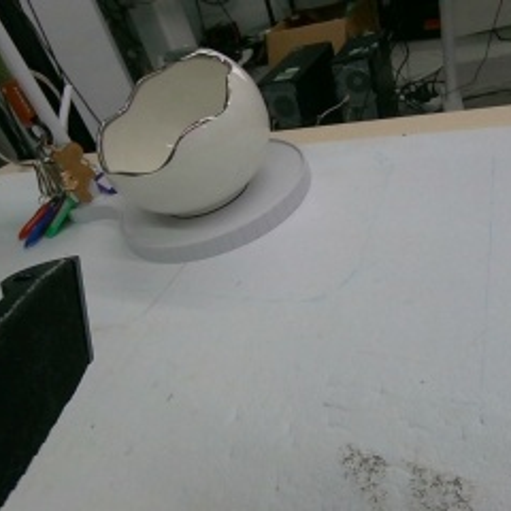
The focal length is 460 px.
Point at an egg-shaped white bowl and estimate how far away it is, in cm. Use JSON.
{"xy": [184, 141], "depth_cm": 29.9}
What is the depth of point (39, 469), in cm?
23.3
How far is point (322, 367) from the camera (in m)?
0.23
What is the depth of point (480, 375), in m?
0.20
